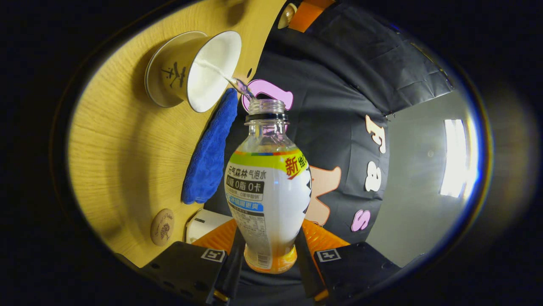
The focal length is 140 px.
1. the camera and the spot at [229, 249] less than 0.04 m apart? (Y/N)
N
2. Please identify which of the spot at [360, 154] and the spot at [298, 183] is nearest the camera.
The spot at [298, 183]
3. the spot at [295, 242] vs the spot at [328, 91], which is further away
The spot at [328, 91]
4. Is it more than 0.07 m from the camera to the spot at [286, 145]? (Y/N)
Y
